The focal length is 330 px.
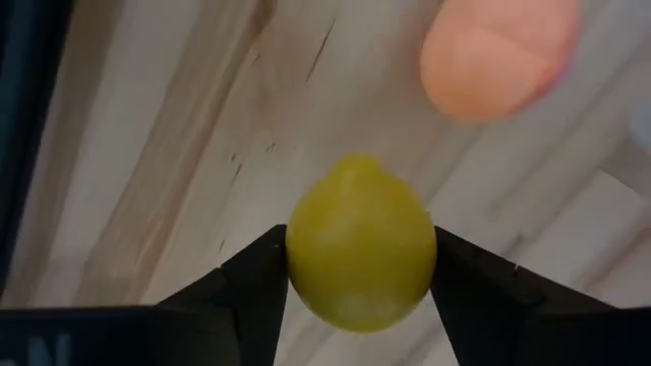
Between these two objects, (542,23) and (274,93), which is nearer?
(542,23)

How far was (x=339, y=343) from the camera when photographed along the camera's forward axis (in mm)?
209

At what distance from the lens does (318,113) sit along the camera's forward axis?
0.500 ft

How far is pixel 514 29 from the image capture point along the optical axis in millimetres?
107

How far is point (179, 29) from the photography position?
135 millimetres

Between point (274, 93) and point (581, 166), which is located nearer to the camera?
point (274, 93)

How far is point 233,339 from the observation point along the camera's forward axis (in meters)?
0.059

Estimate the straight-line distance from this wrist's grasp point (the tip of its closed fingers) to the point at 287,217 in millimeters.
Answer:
70

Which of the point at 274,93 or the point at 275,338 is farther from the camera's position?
the point at 274,93

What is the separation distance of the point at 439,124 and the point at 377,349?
0.149 m

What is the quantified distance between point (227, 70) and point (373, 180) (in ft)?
0.303

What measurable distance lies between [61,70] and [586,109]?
0.792 ft

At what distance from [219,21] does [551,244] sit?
0.211m

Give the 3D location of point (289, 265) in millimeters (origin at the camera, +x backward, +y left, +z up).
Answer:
(-91, 11, -22)

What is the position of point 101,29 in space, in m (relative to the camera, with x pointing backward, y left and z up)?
(-0.133, 0.092, 0.064)

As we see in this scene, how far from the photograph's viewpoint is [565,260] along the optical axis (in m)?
0.197

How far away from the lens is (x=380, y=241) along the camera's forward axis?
8.2 cm

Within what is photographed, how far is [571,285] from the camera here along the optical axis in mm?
204

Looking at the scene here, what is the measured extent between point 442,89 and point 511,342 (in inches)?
3.13

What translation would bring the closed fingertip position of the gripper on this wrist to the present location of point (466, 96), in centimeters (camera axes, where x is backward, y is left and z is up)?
(-0.2, -3.7, 5.0)

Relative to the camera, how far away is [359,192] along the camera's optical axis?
0.085 metres

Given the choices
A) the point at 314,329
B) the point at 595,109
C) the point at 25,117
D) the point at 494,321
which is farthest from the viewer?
the point at 314,329

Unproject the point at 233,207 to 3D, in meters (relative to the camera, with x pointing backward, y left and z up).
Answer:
(-0.168, 0.048, -0.011)

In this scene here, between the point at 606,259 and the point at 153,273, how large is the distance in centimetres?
26.7

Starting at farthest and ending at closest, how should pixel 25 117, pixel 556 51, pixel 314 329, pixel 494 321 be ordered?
pixel 314 329
pixel 25 117
pixel 556 51
pixel 494 321

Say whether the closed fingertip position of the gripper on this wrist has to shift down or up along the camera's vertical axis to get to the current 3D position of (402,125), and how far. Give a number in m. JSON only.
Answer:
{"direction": "up", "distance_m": 0.048}

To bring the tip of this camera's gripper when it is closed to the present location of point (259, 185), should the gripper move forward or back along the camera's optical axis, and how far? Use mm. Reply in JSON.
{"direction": "forward", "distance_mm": 55}
